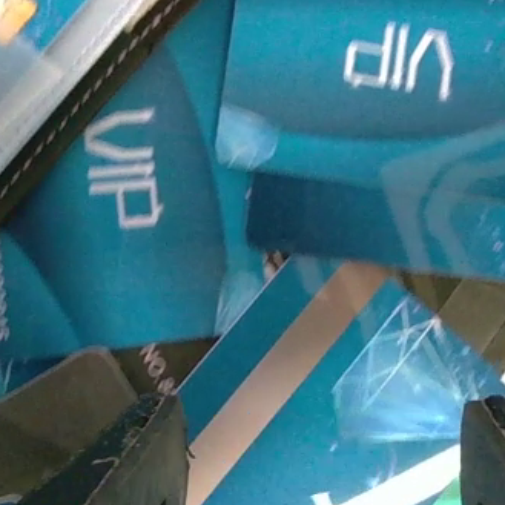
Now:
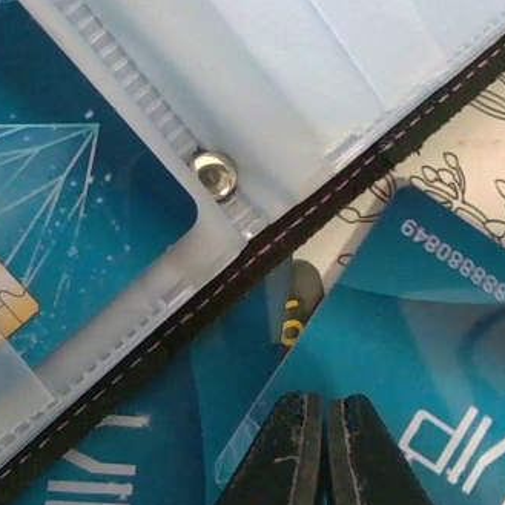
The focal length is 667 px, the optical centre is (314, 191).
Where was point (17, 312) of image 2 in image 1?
[21, 12]
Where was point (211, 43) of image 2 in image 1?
out of view
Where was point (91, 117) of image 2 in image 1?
out of view
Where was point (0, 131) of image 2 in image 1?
out of view
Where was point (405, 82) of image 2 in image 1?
out of view
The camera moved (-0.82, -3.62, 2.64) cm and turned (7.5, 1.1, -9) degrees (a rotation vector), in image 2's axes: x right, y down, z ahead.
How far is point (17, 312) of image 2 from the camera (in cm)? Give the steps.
Same point in image 1: (21, 12)
Lens distortion: small
Without the rotation = (21, 12) rotated by (-7.5, -1.1, 9) degrees = (39, 58)
Shift in y = 58 − 312 = -254 px
Pixels from centre = 58 − 191 = -133 px
Depth = (focal length × move down − pixels from centre × move ahead) ÷ shift = (667 × (-3.62) − (-133) × 2.64) ÷ (-254) = (-2414.54 − (-351.12)) ÷ (-254) = -2063.42 ÷ (-254) = 8.1 cm
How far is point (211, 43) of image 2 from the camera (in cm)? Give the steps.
Same point in image 1: out of view, so can't triangulate
Depth ≈ 9.0 cm
